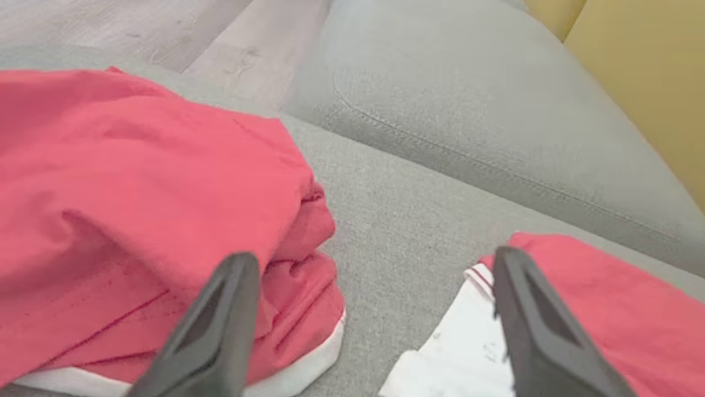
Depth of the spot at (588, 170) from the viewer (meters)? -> about 0.691 meters
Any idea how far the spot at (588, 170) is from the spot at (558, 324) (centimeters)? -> about 65.8 centimeters
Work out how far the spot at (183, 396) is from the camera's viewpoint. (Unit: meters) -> about 0.074 meters
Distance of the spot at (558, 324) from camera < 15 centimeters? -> yes
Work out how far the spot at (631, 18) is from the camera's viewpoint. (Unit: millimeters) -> about 1281 millimeters
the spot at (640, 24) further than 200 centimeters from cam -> no
